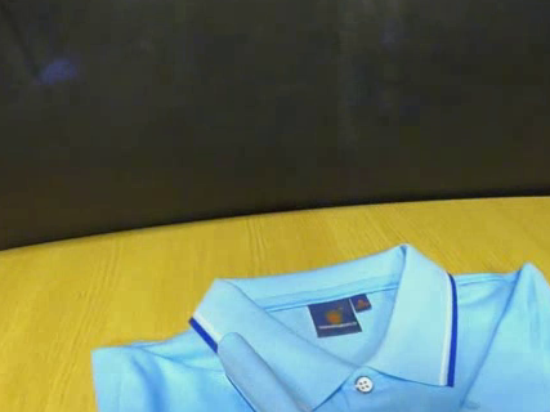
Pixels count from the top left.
Of the spot at pixel (156, 121) and the spot at pixel (512, 335), the more distant from the viewpoint is the spot at pixel (156, 121).
In terms of distance to the camera, between the spot at pixel (350, 305) and the spot at pixel (237, 223) the larger belongs to the spot at pixel (237, 223).
The spot at pixel (138, 276) sits 27 cm from the camera.
The photo places the spot at pixel (463, 245) at a depth of 28 cm.
From where the picture was taken, the spot at pixel (317, 282) is about 24 cm away.
The distance separating the spot at pixel (350, 305) and the spot at pixel (156, 121) is roughly 20 cm.
The direct distance between the spot at pixel (237, 223) and the spot at pixel (512, 335) works out to 22 cm.
